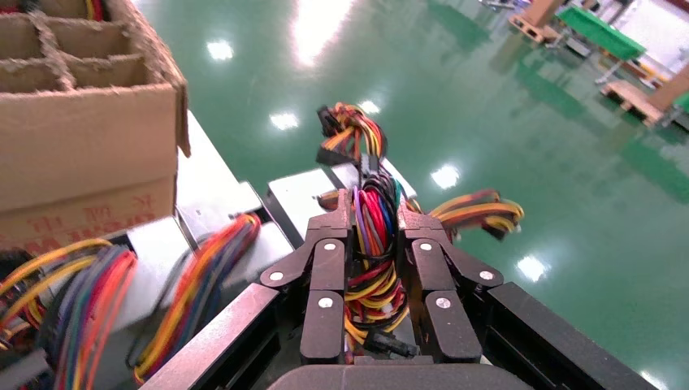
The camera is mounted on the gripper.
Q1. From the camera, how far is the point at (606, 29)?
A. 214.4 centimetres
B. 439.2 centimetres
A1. B

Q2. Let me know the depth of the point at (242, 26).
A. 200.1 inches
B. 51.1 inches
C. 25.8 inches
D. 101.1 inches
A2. D

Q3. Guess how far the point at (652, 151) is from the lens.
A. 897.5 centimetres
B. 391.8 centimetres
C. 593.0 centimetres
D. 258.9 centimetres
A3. B

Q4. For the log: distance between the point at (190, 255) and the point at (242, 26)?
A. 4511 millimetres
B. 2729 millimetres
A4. B

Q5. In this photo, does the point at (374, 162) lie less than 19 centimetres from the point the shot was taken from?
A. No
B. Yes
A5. A

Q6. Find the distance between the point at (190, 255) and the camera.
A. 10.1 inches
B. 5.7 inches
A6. A

